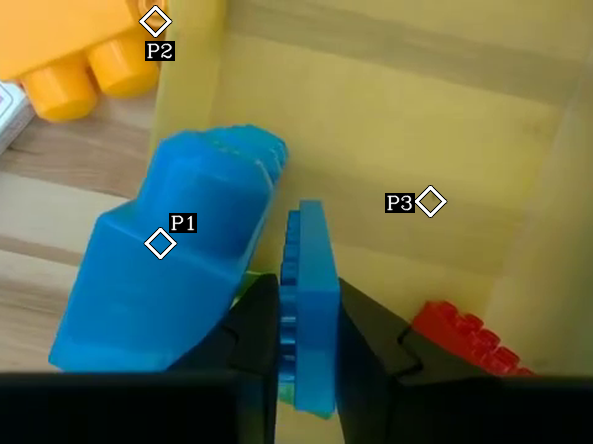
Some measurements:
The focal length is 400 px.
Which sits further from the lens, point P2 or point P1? point P2
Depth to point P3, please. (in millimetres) 212
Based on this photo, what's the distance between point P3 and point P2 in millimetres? 155
